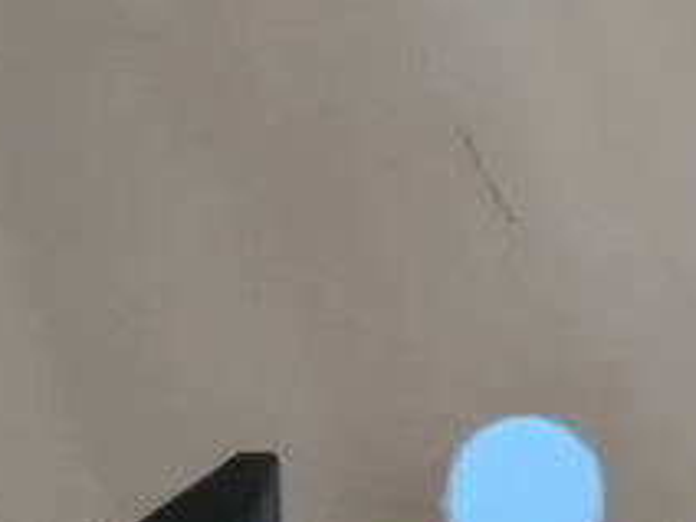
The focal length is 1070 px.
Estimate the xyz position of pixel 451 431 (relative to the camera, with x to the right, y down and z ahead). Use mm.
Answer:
(24, 39, 240)

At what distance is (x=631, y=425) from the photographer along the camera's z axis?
0.23 metres

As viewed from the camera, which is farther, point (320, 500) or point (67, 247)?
point (67, 247)

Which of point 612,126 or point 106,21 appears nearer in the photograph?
point 612,126

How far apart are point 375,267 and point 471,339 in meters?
0.03

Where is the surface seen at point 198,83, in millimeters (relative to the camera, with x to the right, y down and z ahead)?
(-36, -43, 264)

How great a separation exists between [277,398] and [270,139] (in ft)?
0.20

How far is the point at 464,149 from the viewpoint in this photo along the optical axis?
0.815 ft

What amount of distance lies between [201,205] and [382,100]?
0.165ft

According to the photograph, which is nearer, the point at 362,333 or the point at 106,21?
the point at 362,333

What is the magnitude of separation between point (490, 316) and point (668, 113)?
2.43 inches

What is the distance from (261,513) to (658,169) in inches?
6.82

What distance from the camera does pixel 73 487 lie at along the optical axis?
256mm

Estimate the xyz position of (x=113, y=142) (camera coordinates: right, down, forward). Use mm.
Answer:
(-57, -29, 266)

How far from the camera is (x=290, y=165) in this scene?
0.841 feet

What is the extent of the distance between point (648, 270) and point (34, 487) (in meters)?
0.15

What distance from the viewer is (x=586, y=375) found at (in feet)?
0.77

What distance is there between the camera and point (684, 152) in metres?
0.24

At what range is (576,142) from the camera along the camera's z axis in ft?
0.80

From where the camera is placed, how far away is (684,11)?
0.795 feet

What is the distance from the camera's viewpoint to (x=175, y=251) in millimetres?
259
